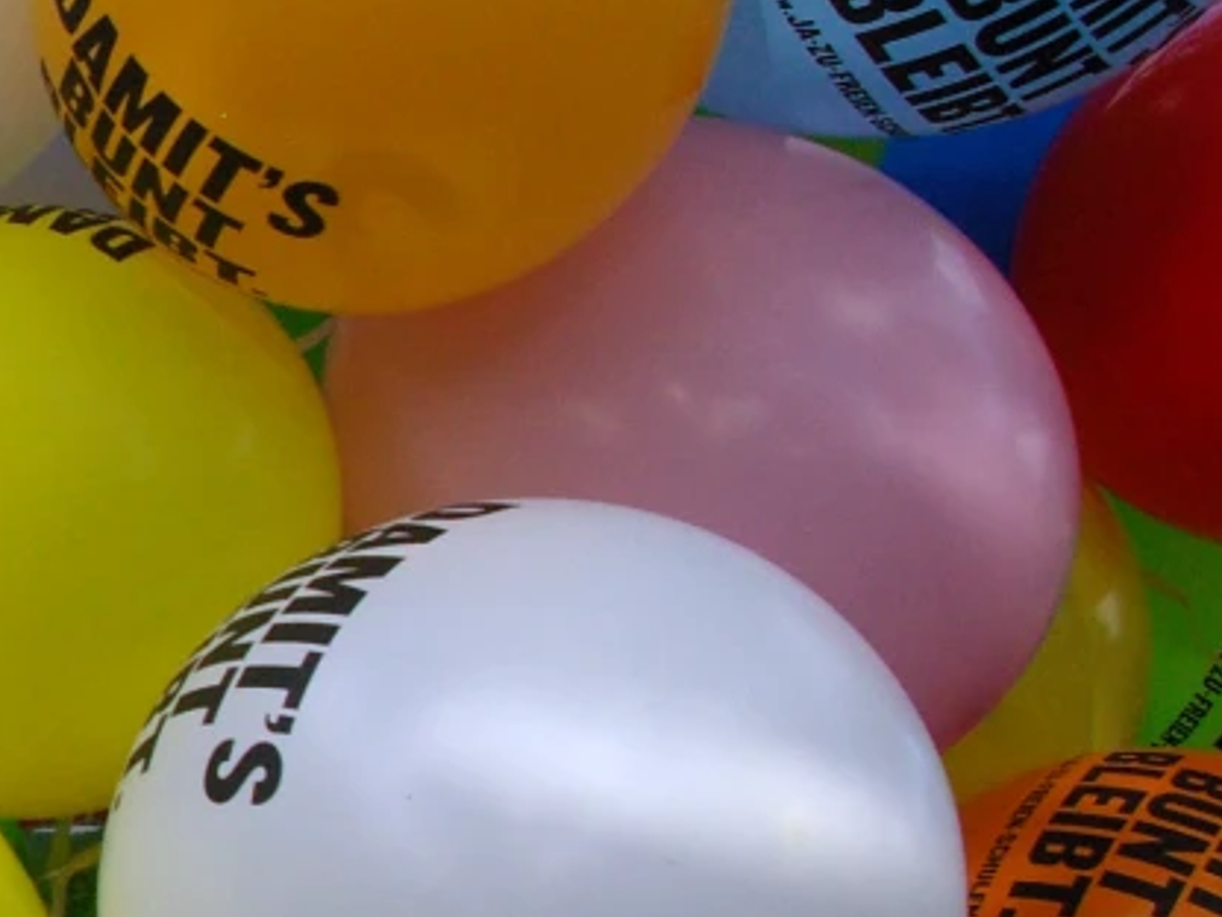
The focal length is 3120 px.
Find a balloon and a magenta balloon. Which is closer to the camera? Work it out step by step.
Balloon: pixel (536, 903), depth ≈ 94.4 cm
Magenta balloon: pixel (762, 404), depth ≈ 112.6 cm
Depths: 94.4 < 112.6
Answer: balloon
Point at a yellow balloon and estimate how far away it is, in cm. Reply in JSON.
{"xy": [16, 492], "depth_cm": 106.6}
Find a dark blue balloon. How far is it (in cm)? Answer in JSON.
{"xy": [979, 174], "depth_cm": 138.8}
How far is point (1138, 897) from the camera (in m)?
1.17
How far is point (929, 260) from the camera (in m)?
1.17
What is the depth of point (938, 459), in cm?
113.1
